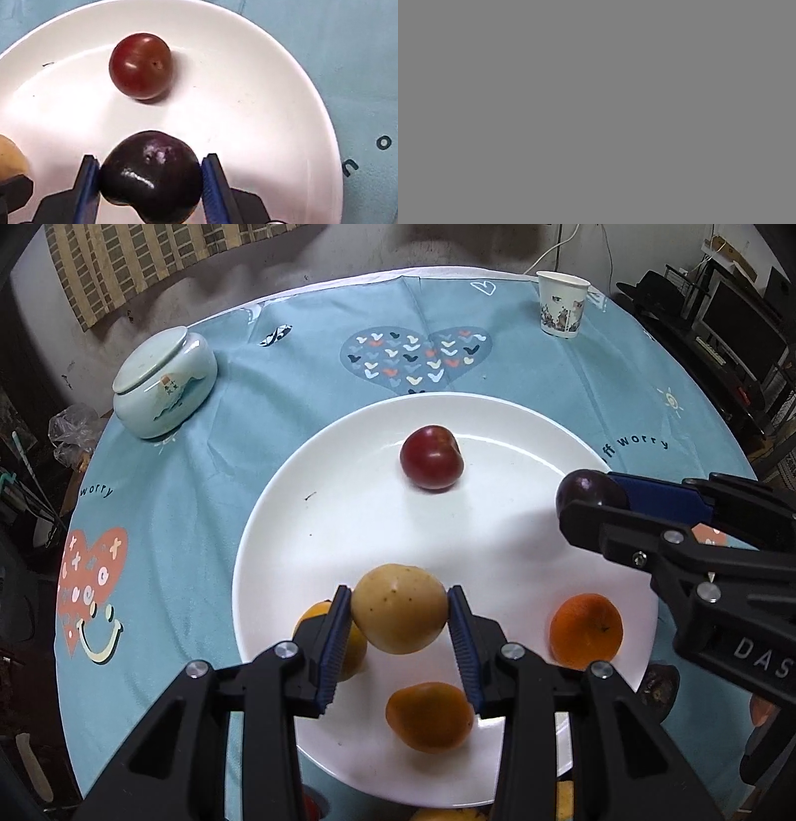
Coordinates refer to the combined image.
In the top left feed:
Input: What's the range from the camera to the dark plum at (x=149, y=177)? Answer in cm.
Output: Somewhere near 10.8 centimeters.
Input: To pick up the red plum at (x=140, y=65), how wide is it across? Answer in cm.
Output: Looks like 3.9 centimeters.
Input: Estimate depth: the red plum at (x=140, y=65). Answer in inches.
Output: Depth: 8.0 inches.
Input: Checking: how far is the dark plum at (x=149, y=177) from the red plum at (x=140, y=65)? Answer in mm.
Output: They're about 102 millimeters apart.
